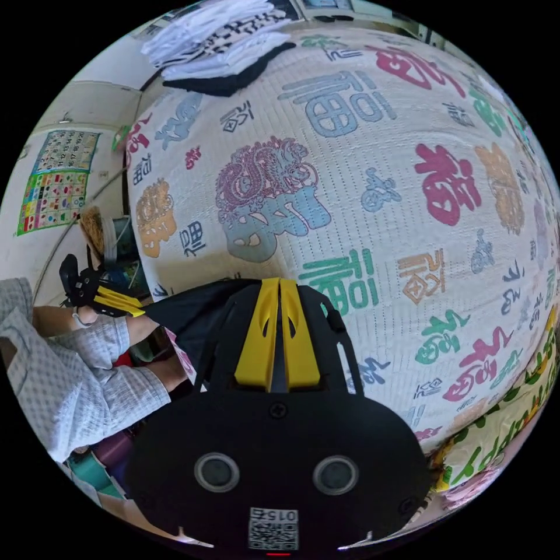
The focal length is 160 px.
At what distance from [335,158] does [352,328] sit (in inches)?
8.72

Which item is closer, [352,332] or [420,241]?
[420,241]

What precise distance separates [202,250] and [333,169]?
232 mm

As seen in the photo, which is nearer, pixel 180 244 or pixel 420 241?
pixel 420 241

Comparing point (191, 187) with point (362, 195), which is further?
point (191, 187)

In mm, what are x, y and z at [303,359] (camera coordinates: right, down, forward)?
(11, 33, 66)

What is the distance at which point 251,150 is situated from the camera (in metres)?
0.186

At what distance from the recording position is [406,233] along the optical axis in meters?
0.156

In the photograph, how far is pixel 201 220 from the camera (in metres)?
0.243

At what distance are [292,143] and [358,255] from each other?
6.60 inches

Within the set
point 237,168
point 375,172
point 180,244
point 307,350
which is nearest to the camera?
point 307,350

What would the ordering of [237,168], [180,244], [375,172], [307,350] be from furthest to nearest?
[180,244] → [237,168] → [375,172] → [307,350]

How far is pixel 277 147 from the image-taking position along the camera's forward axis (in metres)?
0.175

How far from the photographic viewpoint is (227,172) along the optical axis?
0.206m

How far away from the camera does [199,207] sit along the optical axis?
238 mm

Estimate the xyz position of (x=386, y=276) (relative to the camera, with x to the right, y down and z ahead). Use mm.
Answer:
(133, -8, 178)

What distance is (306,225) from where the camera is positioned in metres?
0.195

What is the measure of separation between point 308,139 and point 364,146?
0.072 m

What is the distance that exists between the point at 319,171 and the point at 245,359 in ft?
0.686

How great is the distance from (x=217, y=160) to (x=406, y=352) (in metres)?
0.412

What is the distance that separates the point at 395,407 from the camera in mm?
216

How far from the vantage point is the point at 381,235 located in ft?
0.552

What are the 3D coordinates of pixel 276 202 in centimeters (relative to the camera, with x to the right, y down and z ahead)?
(-0.2, -10.4, 19.8)
